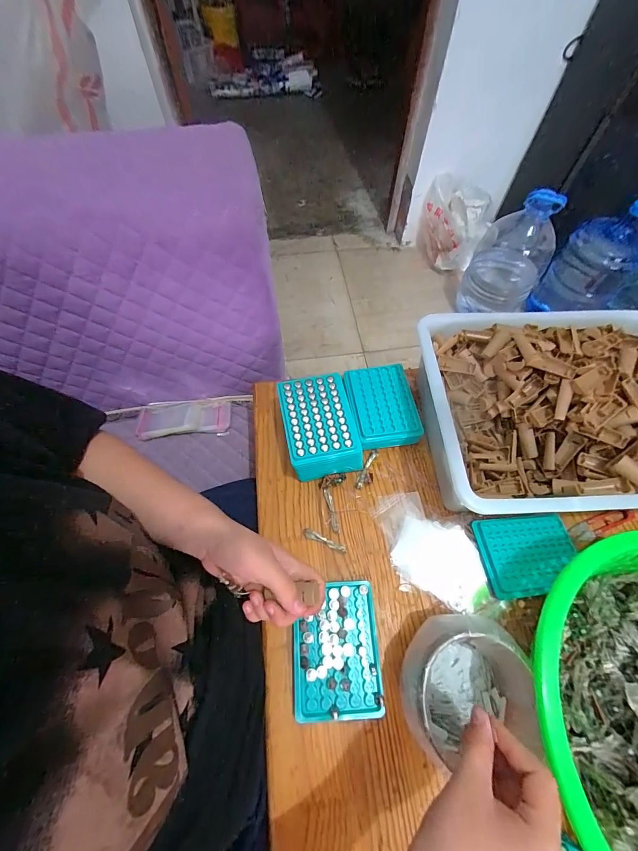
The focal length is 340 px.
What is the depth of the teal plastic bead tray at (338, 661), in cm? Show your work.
Endpoints: (331, 582), (340, 721)
Actual size ≈ 16.0 cm
Size in pixels = √((340 − 331)² + (721 − 582)²) = 139 px
Distance from the camera = focal length × actual size / size in pixels = 340 × 16.0 / 139 = 39.1 cm
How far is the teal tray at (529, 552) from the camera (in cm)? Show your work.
Endpoints: (477, 549), (576, 550)
Actual size ≈ 12.6 cm
Size in pixels = √((576 − 477)² + (550 − 549)²) = 99 px
Distance from the camera = focal length × actual size / size in pixels = 340 × 12.6 / 99 = 43.3 cm
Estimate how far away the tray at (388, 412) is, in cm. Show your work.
Endpoints: (372, 367), (396, 447)
Actual size ≈ 13.0 cm
Size in pixels = √((396 − 372)² + (447 − 367)²) = 84 px
Distance from the camera = focal length × actual size / size in pixels = 340 × 13.0 / 84 = 52.6 cm
